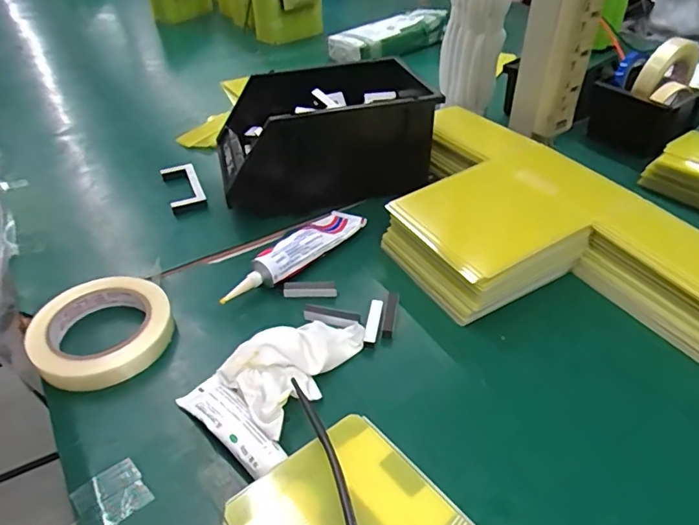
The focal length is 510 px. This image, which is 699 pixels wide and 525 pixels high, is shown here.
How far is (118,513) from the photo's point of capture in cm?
33.9

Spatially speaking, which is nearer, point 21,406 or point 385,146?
point 385,146

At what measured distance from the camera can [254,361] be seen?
39.9 cm

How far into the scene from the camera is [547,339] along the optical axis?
0.455 m

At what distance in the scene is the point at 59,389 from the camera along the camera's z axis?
404 mm

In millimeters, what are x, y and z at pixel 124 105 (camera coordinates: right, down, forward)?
(-421, -294, 956)

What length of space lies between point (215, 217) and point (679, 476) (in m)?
0.500

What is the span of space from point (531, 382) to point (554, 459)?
68mm

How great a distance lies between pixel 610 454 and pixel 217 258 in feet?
1.311

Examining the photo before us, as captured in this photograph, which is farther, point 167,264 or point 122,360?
point 167,264

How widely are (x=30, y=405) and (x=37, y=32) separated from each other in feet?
2.911

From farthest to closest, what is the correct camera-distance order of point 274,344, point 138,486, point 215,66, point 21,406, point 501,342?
point 21,406, point 215,66, point 501,342, point 274,344, point 138,486

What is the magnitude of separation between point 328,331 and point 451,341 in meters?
0.113

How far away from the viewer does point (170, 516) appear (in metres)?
0.340

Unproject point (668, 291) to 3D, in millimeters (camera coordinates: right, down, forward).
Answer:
(287, 26, 459)

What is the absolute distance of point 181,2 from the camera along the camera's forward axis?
51.38 inches

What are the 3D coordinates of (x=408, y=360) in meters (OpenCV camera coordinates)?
(0.052, 0.086, 0.450)

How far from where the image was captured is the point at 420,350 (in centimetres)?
45.7

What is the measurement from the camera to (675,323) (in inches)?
17.65

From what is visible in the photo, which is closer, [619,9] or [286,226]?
[286,226]

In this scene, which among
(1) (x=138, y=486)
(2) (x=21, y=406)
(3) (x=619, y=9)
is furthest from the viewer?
(2) (x=21, y=406)

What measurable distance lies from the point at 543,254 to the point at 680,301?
0.409ft

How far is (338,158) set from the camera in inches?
23.33
